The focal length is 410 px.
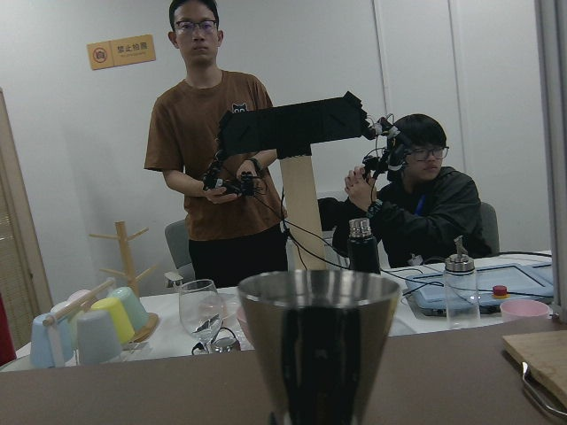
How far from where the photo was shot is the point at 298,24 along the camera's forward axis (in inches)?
94.04

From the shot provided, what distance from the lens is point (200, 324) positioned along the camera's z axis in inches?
28.03

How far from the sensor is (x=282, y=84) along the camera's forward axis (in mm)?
2441

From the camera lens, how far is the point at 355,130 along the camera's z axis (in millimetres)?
1170

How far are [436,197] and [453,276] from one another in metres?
0.82

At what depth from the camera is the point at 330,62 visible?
7.912ft

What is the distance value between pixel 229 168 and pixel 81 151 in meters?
1.46

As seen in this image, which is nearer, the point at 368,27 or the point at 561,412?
the point at 561,412

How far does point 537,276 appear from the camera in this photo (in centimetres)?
97.7

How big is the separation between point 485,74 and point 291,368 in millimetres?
2559

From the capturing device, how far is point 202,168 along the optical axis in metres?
1.51

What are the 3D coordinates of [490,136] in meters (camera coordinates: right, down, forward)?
(1.216, -0.461, 2.427)

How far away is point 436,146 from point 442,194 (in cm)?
18.9

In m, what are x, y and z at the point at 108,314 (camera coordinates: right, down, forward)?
(-0.325, 0.185, 0.763)

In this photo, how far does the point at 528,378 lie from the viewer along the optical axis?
0.47 m

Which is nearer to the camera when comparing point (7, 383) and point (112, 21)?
point (7, 383)

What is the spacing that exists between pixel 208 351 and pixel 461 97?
2.23m

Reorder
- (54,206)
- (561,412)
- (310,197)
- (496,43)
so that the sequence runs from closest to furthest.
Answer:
(561,412), (310,197), (496,43), (54,206)

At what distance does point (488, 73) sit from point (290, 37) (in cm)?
116.7

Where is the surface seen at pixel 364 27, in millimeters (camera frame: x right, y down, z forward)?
(464, -1081, 2377)

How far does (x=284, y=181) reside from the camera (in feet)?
3.97

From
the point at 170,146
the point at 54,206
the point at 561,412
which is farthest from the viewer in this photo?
the point at 54,206

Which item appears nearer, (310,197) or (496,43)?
(310,197)
